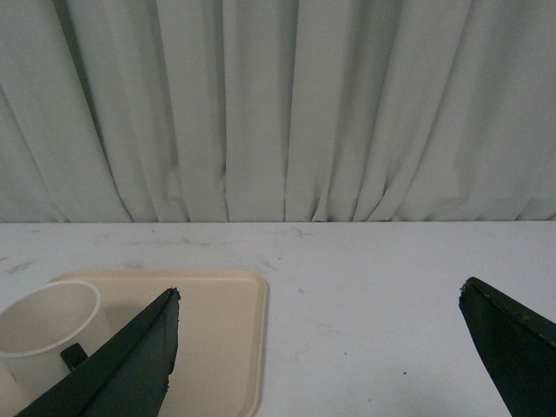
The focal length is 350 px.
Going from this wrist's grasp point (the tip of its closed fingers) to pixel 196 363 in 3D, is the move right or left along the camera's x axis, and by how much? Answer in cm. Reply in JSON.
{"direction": "left", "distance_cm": 9.7}

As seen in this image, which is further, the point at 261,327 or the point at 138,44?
the point at 138,44

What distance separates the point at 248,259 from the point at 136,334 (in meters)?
0.465

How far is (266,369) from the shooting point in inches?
14.63

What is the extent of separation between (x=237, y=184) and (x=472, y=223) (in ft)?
1.403

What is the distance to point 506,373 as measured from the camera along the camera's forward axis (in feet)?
0.272

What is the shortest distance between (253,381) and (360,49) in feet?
1.409

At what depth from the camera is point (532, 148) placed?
1.719ft

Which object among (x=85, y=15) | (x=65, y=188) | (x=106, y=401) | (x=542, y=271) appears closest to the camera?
(x=106, y=401)

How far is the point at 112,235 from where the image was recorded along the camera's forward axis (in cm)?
59.4

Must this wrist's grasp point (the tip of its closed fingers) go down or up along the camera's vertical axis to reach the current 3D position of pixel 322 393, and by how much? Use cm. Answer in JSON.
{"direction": "down", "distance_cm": 16.1}

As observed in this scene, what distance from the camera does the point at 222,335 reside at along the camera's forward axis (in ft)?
1.343

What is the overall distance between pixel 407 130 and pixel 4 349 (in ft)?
1.758

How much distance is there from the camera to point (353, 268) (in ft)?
1.699

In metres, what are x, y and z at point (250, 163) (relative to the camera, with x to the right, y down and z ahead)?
(-0.044, -0.077, 0.547)

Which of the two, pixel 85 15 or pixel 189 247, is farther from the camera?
pixel 189 247

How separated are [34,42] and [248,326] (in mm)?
442

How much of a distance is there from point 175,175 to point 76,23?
23.7 cm

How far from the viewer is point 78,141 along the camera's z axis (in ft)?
1.687

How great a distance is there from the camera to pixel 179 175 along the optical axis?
558 millimetres

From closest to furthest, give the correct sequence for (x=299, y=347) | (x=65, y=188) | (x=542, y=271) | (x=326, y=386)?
(x=326, y=386) < (x=299, y=347) < (x=542, y=271) < (x=65, y=188)

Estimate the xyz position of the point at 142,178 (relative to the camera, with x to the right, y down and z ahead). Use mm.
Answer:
(-224, -56, 567)

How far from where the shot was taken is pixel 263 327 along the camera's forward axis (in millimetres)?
421

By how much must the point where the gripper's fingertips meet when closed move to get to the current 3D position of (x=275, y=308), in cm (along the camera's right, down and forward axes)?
(-1.1, 10.3, 35.0)

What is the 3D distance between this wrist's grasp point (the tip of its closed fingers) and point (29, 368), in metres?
0.313

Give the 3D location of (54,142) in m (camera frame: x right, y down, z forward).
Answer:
(-0.334, -0.104, 0.511)

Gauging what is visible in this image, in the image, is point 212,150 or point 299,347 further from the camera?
point 212,150
